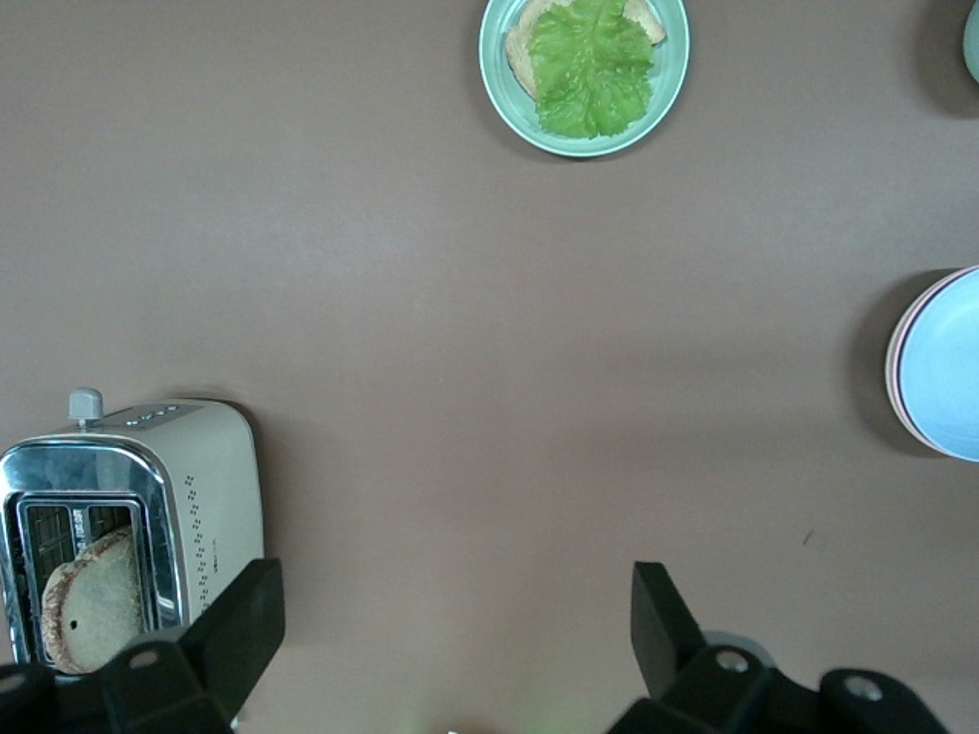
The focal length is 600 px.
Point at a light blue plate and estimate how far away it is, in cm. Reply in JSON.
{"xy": [939, 355], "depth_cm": 59.4}
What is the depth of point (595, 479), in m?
0.642
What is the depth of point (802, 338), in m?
0.617
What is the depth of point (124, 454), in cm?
47.0
